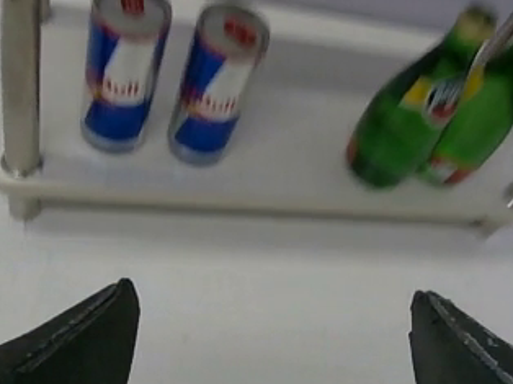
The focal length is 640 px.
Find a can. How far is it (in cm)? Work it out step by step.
Location: (131, 8)
Opposite edges: (87, 60), (157, 71)
Span in the image = √((157 − 87)² + (71 − 60)²) = 71 px
Physical span ≈ 4.8 cm
Distance from the camera = focal length × physical span ÷ span in the image = 640 × 4.8 ÷ 71 = 43.3 cm
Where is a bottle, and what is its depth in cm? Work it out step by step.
Location: (404, 120)
Opposite edges: (397, 75), (452, 113)
Span in the image = √((452 − 397)² + (113 − 75)²) = 67 px
Physical span ≈ 5.3 cm
Distance from the camera = focal length × physical span ÷ span in the image = 640 × 5.3 ÷ 67 = 50.6 cm
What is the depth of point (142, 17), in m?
0.419
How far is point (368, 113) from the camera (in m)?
0.543
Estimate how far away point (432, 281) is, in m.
0.638
